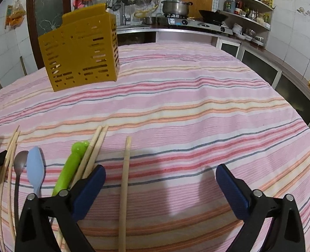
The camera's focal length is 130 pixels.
Q1. Need the closer of the striped tablecloth located at <192, 104> and the green-handled utensil located at <70, 166> to the camera.
[A] the green-handled utensil
[B] the striped tablecloth
A1. A

Q2. Find which of point <154, 38> and point <210, 139> lies farther from the camera.
[A] point <154, 38>
[B] point <210, 139>
A2. A

Q3. what depth is point <183, 68> at
[A] 17.5 in
[B] 3.8 in
[C] 6.3 in
[D] 10.5 in
A3. D

Q4. Tell me how far it is between the striped tablecloth located at <192, 104> and the green-handled utensil located at <70, 166>.
[A] 14.6 in
[B] 3.1 in
[C] 1.4 in
[D] 6.7 in
A4. D

